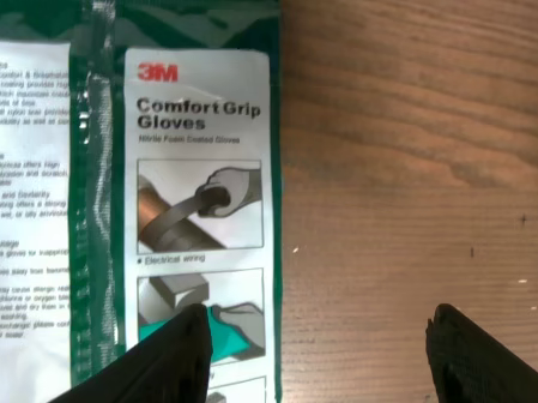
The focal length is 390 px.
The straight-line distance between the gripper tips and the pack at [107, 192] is 107 mm.
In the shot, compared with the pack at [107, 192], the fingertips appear lower.
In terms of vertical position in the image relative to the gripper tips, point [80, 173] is further up.
